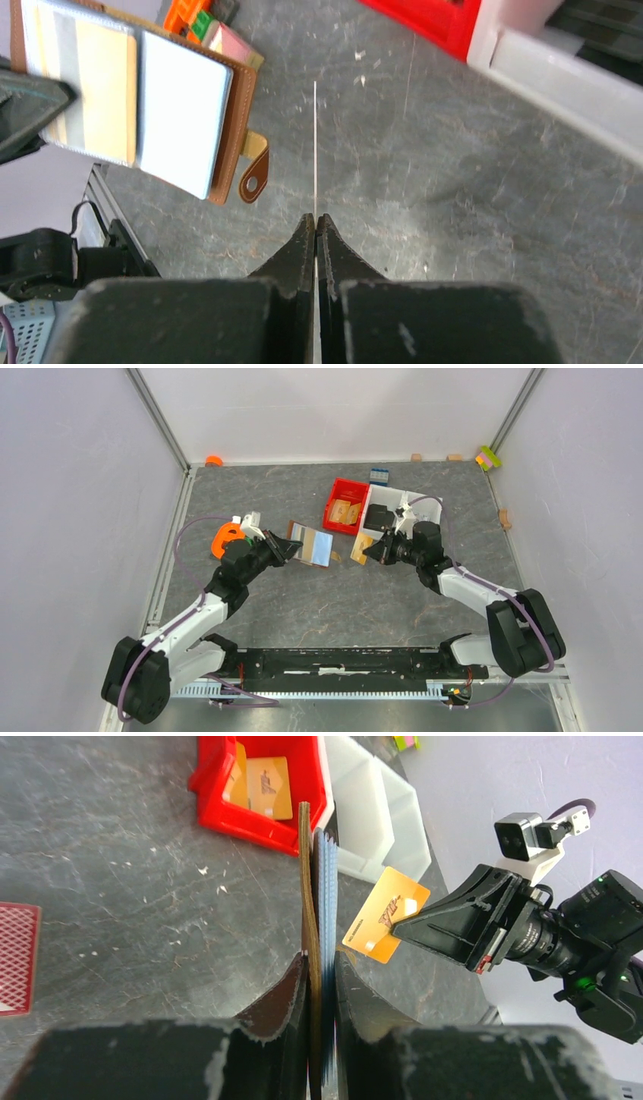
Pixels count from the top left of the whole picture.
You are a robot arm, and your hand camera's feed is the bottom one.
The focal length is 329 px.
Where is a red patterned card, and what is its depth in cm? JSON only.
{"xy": [15, 958], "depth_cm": 18.6}
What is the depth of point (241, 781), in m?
0.369
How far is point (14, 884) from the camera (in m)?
0.210
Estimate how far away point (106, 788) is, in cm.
26.9
